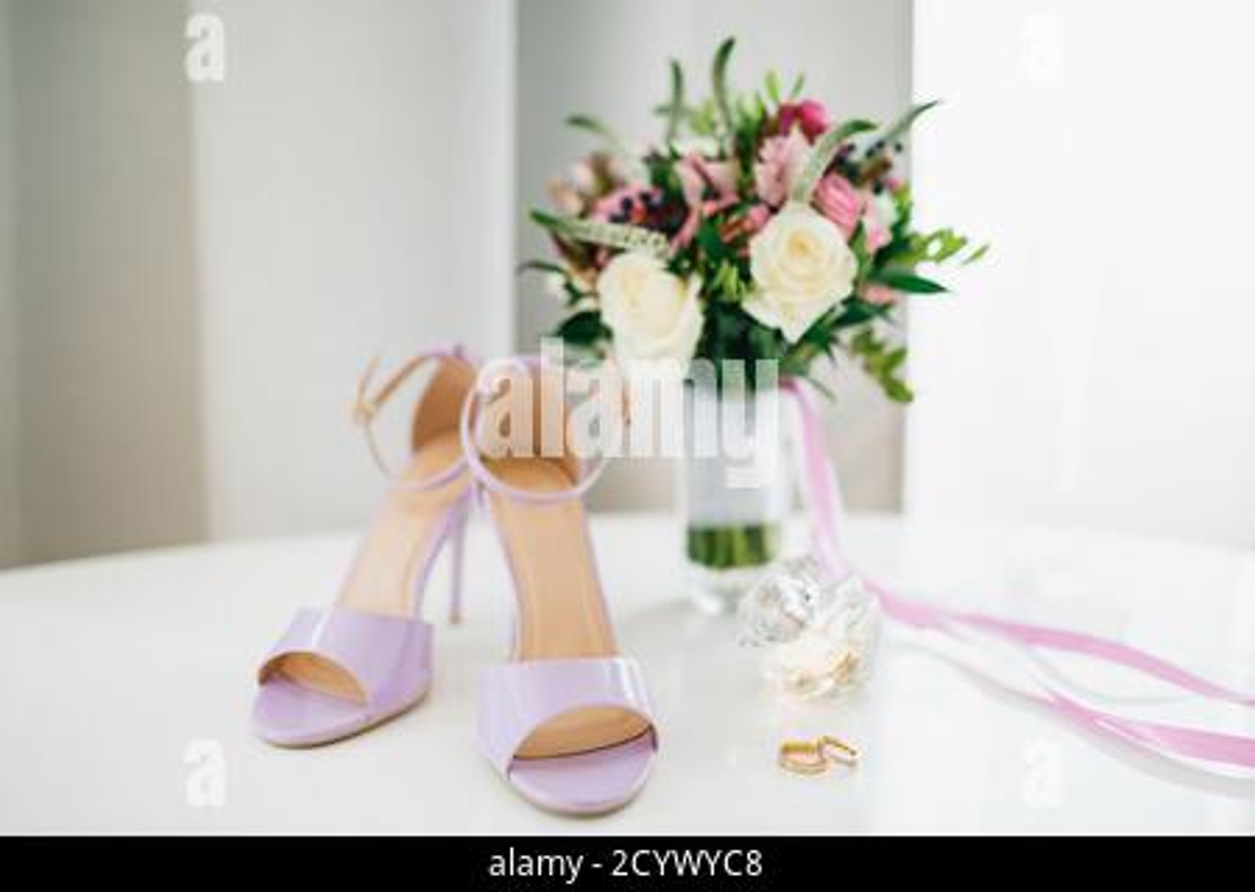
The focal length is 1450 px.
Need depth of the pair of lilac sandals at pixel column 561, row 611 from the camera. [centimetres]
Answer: 85.8
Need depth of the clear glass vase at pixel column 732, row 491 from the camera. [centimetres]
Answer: 96.7
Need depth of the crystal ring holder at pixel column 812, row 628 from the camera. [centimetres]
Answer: 82.7
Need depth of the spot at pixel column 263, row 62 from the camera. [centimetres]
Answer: 118.8
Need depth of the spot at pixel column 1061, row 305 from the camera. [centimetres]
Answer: 114.3
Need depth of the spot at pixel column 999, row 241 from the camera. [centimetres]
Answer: 114.9
